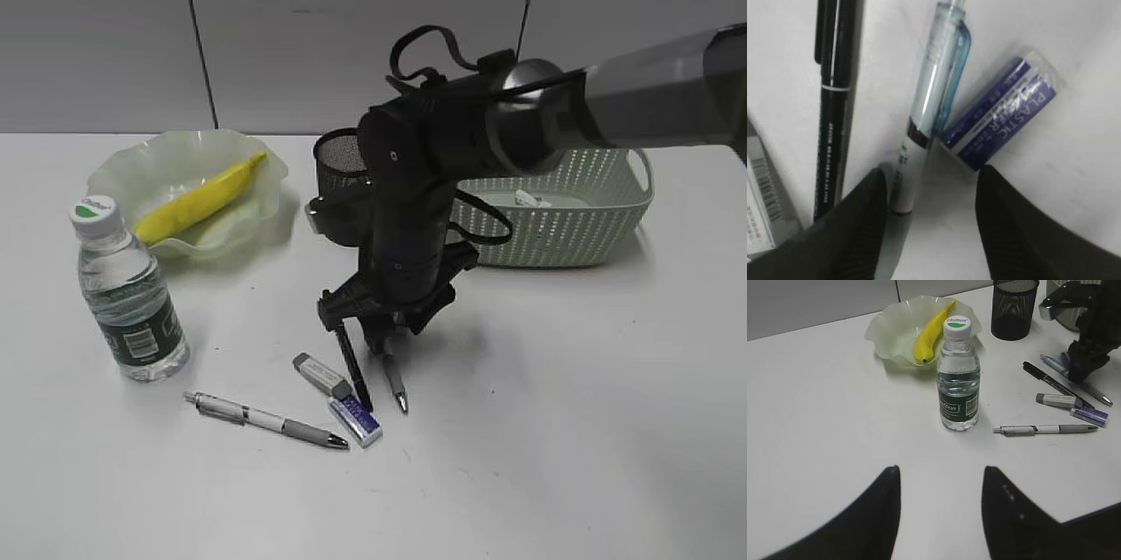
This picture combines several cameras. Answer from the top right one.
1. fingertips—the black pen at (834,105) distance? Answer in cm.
5 centimetres in a straight line.
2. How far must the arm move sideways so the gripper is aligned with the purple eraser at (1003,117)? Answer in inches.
For the purple eraser at (1003,117): 1 inch to the right.
